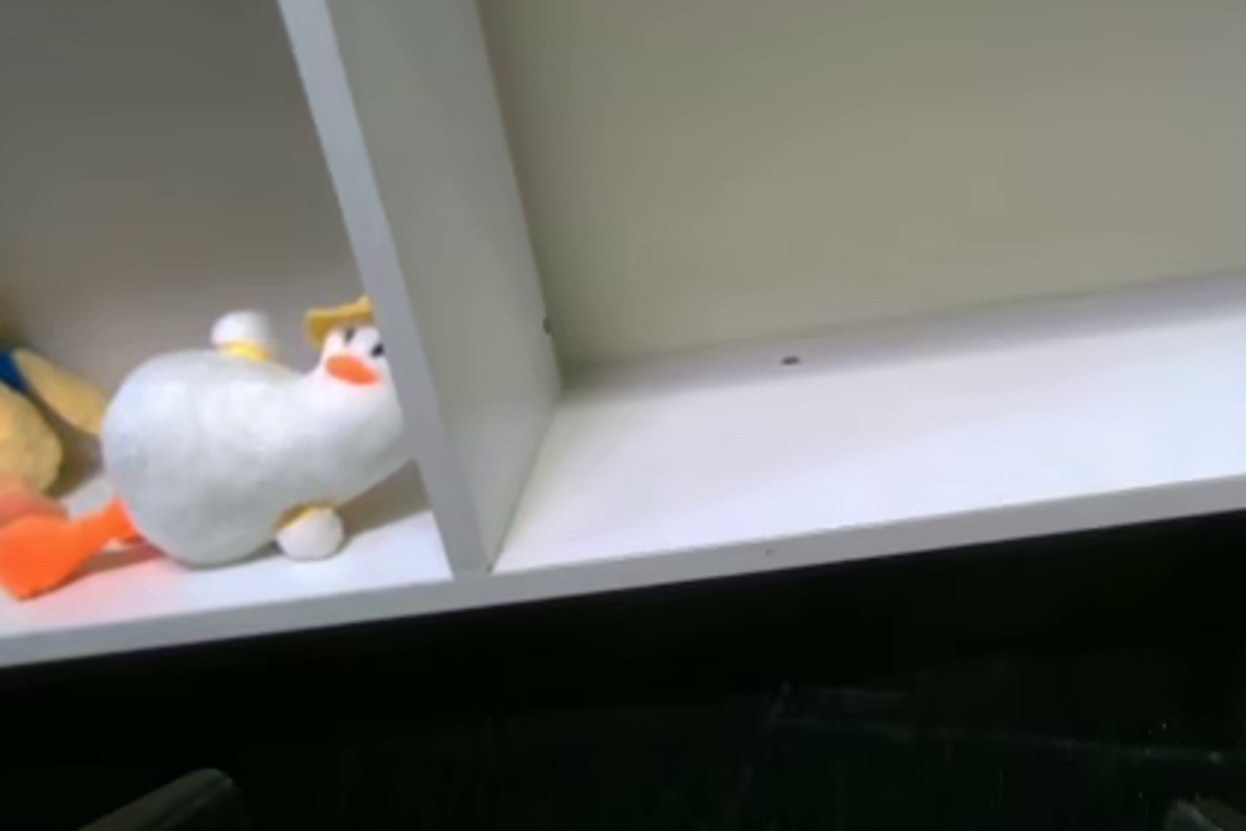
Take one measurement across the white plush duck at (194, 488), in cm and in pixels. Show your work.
Actual span ≈ 7.4 cm
Endpoints: (176, 353), (204, 562)
Apparent span = √((204 − 176)² + (562 − 353)²) = 211 px
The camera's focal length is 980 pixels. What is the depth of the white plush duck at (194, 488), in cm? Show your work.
Depth = focal length × actual span / apparent span = 980 × 7.4 / 211 = 34.4 cm
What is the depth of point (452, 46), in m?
0.353
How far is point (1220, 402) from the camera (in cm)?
35.7
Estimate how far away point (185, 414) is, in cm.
32.5
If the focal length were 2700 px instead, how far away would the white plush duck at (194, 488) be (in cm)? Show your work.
Depth = focal length × actual span / apparent span = 2700 × 7.4 / 211 = 94.7 cm
